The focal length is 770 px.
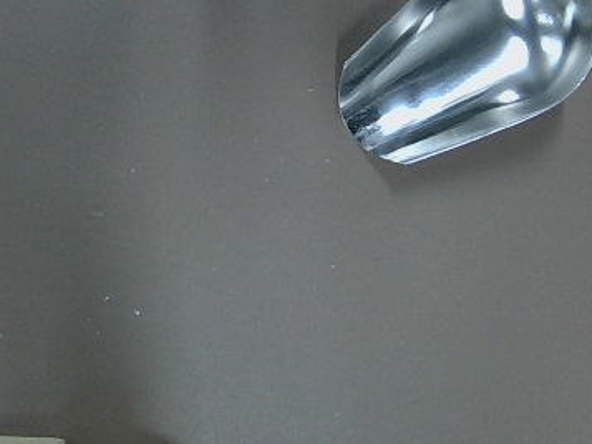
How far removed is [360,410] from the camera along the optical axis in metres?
0.459

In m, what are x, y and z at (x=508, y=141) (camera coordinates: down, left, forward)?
(-0.048, -0.126, 0.464)

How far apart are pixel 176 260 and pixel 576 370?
246 millimetres

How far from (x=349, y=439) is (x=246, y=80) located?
0.722ft

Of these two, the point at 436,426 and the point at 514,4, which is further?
the point at 436,426

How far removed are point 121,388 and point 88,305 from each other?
52 millimetres

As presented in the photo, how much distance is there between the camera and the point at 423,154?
44.8 cm

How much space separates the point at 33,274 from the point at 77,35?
142 mm

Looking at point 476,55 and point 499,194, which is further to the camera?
point 499,194

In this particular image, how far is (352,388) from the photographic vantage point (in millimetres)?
459

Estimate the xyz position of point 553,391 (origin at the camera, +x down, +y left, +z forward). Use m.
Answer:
(0.101, -0.152, 0.470)

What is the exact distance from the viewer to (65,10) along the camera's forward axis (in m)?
0.437

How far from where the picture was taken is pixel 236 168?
44.9 centimetres

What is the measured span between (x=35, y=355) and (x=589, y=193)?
341 mm

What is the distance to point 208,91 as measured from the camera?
1.466 ft

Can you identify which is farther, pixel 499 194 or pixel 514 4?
pixel 499 194

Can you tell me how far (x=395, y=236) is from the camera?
460 mm

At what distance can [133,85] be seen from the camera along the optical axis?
1.451 ft

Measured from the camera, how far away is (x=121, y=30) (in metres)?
0.441

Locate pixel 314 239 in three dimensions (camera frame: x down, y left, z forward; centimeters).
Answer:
(1.0, -1.1, 45.5)

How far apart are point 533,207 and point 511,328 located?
2.88 inches
